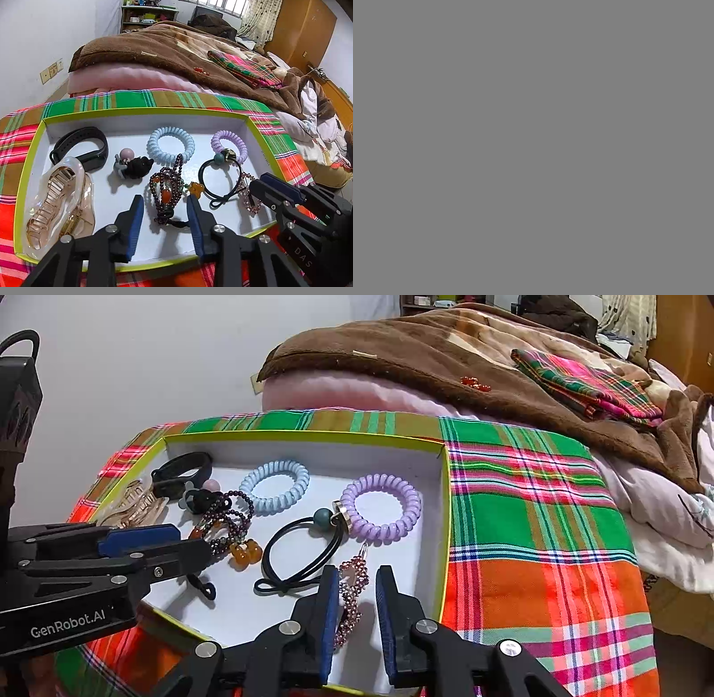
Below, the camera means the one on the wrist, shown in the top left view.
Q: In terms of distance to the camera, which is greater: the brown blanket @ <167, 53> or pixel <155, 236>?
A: the brown blanket @ <167, 53>
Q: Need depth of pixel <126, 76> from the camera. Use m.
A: 0.332 m
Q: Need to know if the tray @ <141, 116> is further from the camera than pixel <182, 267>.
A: yep
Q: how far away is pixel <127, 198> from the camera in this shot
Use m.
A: 0.132 m
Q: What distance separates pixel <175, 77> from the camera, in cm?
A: 36.8 cm
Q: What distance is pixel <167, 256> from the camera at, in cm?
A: 10.6 cm
